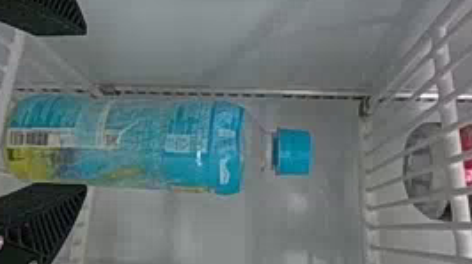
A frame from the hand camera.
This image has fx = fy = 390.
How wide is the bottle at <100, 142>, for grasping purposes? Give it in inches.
2 in.
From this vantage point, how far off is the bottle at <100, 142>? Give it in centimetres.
25 cm.
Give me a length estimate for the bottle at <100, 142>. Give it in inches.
8 in.
